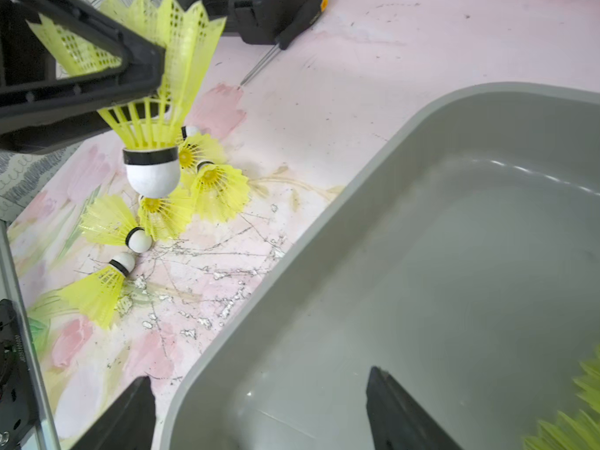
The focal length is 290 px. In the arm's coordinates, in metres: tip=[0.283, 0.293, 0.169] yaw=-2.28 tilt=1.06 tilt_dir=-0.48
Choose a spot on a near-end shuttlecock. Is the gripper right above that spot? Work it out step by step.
Near-end shuttlecock: pixel (219, 185)
Spot straight below the gripper: (337, 405)
Error right in the image ≈ -0.109 m
Error up in the image ≈ 0.211 m
Image right, in the arm's axes = (cos(yaw), sin(yaw)) = (cos(-2.28), sin(-2.28)) = (-0.651, -0.759)
Image up, in the arm's axes = (-sin(yaw), cos(yaw)) = (0.759, -0.651)
Move = error right * image right + error up * image up = -0.109 * (-0.651, -0.759) + 0.211 * (0.759, -0.651) = (0.231, -0.055) m
New position = tip + move = (0.283, 0.293) + (0.231, -0.055) = (0.514, 0.238) m
Distance to move = sqrt(0.231^2 + (-0.055)^2) = 0.237 m
Lined up (within 0.02 m)? 0.237 >= 0.02, so no
